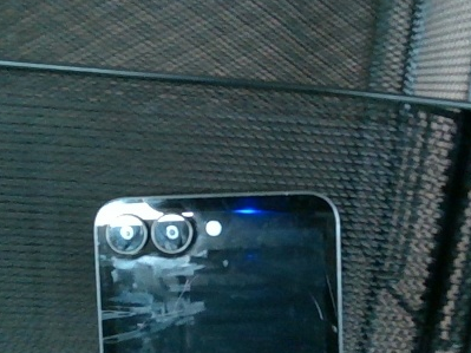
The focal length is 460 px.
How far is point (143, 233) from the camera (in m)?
0.14
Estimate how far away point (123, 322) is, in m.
0.14
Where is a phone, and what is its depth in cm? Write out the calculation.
Location: (218, 287)
Opposite edges: (99, 332), (340, 326)
Size in pixels = sqrt((340 - 99)^2 + (332 - 326)^2) = 241 px
Real size ≈ 7.5 cm
Depth = focal length * real size / size in pixels = 460 * 7.5 / 241 = 14.3 cm
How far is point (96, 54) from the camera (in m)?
0.26
